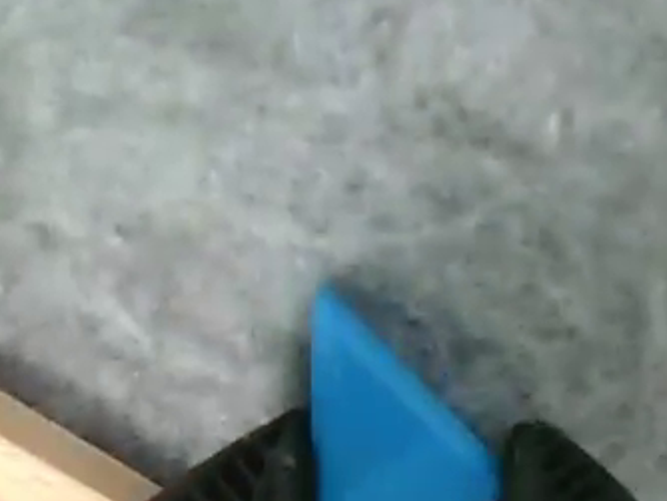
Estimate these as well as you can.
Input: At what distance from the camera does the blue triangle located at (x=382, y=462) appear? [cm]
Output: 11.2 cm
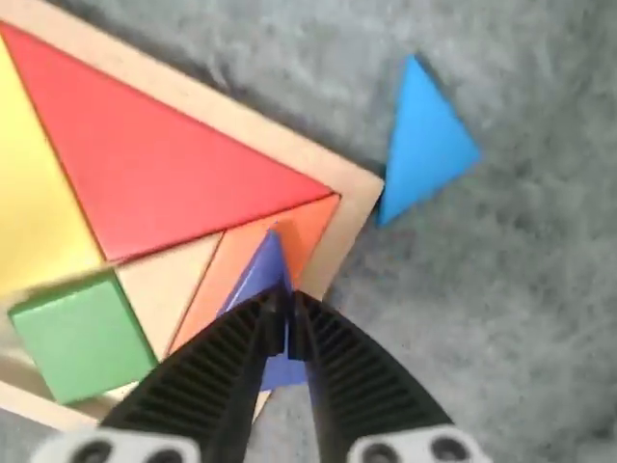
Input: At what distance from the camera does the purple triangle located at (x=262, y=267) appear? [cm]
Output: 12.8 cm
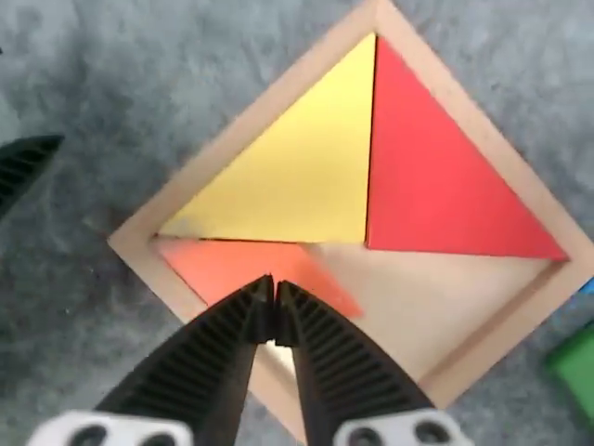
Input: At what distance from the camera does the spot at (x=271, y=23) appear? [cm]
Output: 14.6 cm
